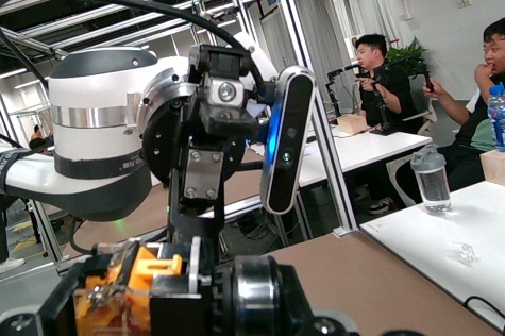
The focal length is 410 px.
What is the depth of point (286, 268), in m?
0.15
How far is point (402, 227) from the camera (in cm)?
122.2
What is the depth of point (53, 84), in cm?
36.4
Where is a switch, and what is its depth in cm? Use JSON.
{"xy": [137, 313], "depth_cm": 12.6}
